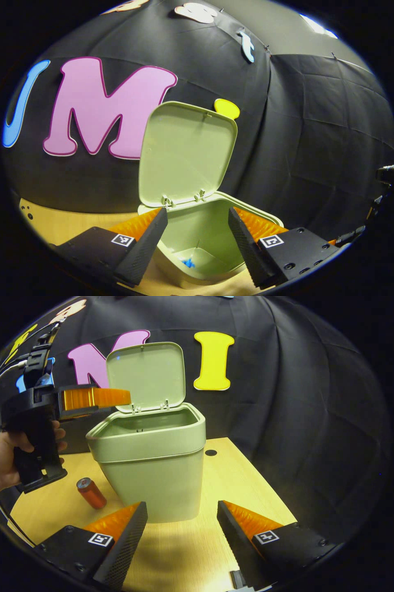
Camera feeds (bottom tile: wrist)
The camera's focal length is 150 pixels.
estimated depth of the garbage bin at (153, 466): 21 centimetres
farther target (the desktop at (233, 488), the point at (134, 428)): the desktop at (233, 488)
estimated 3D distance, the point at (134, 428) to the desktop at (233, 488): 38 centimetres
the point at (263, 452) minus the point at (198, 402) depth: 16 centimetres
